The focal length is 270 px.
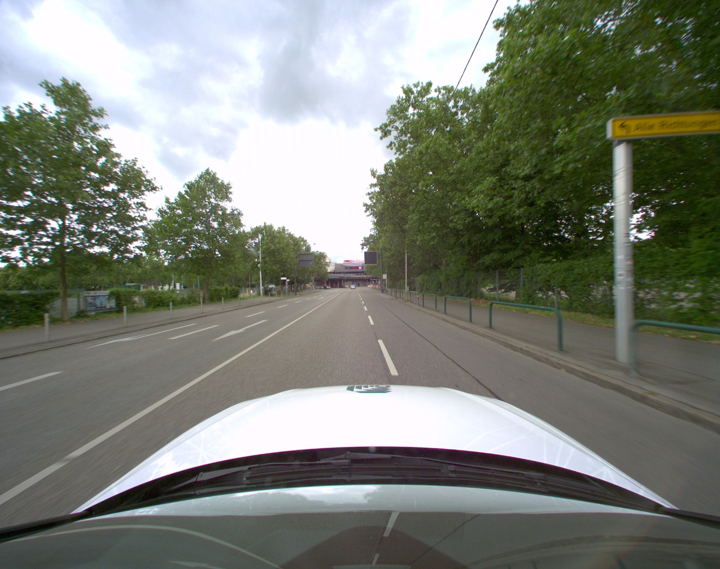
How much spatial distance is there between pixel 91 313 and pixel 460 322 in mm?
19724

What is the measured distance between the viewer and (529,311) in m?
12.0

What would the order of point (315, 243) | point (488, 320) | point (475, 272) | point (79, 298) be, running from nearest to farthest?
point (488, 320), point (79, 298), point (475, 272), point (315, 243)

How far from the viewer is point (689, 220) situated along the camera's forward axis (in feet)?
26.6

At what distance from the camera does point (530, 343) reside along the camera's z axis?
6342 mm

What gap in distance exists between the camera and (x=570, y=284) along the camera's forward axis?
35.9ft

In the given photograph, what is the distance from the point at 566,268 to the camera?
11.2 meters

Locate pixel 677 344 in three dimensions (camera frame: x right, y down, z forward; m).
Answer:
(6.56, 1.28, 5.66)

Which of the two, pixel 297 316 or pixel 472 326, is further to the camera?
pixel 297 316

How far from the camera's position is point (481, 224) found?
16.3m

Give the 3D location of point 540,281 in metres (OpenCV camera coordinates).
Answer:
(8.49, -0.10, 13.04)

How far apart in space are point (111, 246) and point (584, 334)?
20.4 meters

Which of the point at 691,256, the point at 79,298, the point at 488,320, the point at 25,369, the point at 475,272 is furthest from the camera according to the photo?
the point at 475,272

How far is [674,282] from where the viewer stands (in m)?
7.45

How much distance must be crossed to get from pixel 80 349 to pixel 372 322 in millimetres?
9166

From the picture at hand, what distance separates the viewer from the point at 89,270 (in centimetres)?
1325

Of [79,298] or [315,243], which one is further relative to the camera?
[315,243]

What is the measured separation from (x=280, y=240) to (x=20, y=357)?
36034 mm

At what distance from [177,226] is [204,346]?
73.0 ft

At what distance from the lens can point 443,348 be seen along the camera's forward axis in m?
6.44

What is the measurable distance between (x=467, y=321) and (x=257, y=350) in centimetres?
762

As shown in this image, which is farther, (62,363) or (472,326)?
(472,326)

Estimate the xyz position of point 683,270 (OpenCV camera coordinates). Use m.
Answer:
(8.54, -0.33, 7.23)
